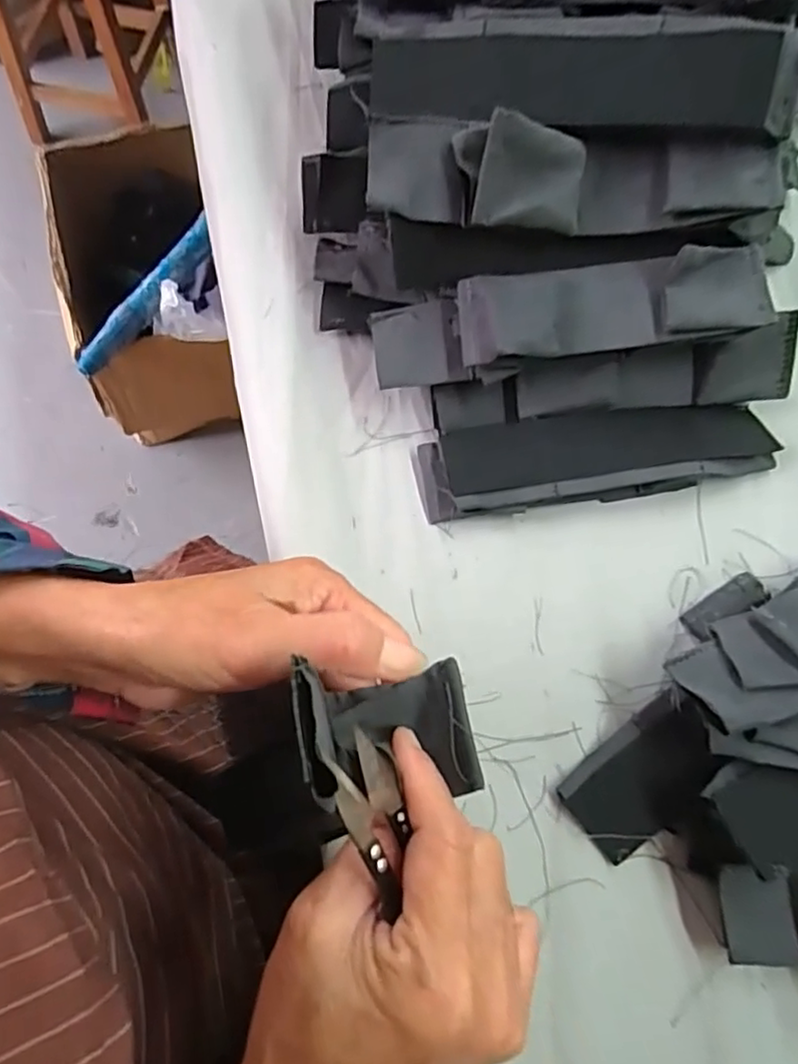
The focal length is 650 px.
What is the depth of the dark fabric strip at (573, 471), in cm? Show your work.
Endpoints: (417, 488), (778, 441)
Real span ≈ 20.2 cm
Span in the image = √((778 - 417)² + (488 - 441)²) = 364 px
Depth = focal length · real span / span in the image = 650 · 20.2 / 364 = 36.1 cm
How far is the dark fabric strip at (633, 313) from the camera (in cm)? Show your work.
Endpoints: (458, 327), (767, 281)
Real span ≈ 16.0 cm
Span in the image = √((767 - 458)² + (327 - 281)²) = 312 px
Depth = focal length · real span / span in the image = 650 · 16.0 / 312 = 33.3 cm
